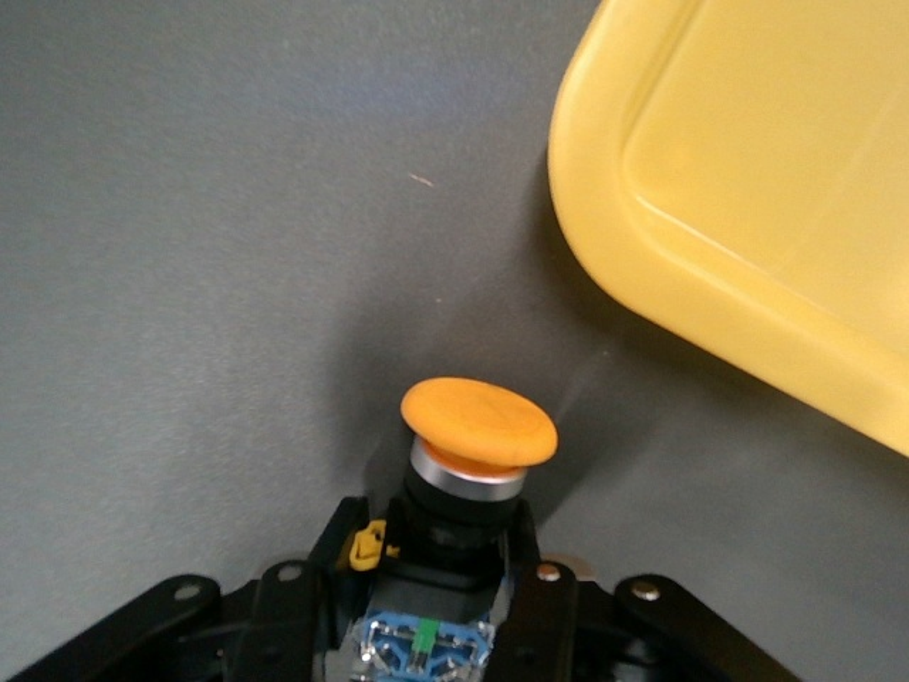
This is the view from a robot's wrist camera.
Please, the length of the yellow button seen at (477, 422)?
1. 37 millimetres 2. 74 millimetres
1
